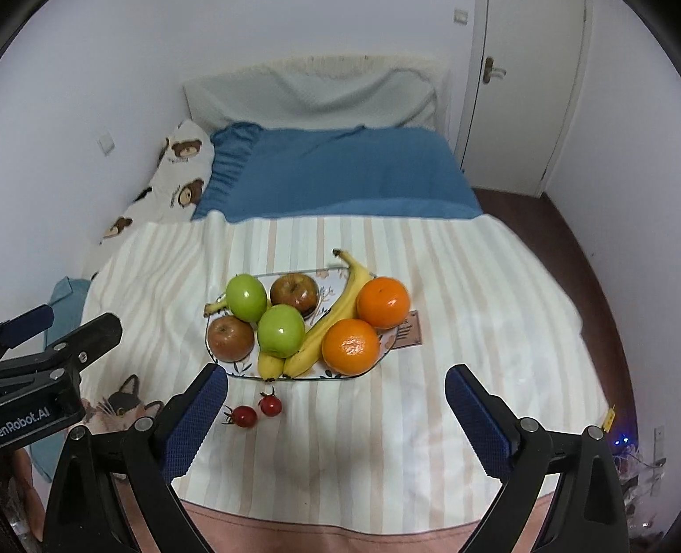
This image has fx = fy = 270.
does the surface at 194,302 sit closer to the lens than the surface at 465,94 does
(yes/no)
Yes
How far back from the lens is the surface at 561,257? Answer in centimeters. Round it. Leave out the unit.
133
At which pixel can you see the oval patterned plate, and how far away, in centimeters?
243,369, 32 cm
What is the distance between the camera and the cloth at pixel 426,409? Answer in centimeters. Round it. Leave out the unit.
25
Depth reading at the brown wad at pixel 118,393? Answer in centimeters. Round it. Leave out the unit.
Not in the image
